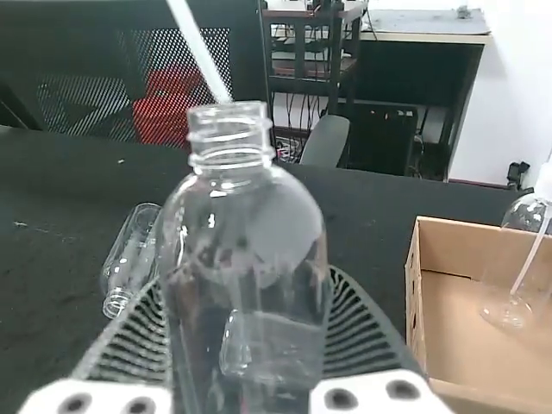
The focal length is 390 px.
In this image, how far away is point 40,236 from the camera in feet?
1.214

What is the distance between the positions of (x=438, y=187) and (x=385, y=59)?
1.269 metres

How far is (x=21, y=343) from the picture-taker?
27.3 centimetres

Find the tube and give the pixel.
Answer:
(197,47)

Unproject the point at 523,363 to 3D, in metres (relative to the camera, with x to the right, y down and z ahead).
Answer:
(0.157, 0.103, 0.256)

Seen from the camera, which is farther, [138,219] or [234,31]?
[234,31]

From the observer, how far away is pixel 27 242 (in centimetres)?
36.3

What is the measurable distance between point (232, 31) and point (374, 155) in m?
1.235

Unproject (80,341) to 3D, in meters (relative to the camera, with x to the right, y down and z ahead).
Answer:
(-0.143, 0.095, 0.276)

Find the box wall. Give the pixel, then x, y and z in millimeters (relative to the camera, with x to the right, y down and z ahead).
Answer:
[431,260], at (122, 43, 321)

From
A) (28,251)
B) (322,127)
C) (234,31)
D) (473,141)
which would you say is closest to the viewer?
(28,251)

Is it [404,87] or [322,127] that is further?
[404,87]

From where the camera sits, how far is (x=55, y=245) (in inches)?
14.13

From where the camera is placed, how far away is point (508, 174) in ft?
4.774

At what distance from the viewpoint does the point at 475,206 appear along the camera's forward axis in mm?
392

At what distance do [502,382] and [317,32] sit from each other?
125.3 centimetres

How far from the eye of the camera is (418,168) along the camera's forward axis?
67.49 inches

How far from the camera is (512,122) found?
137.6 centimetres

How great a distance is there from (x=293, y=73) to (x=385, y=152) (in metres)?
0.554
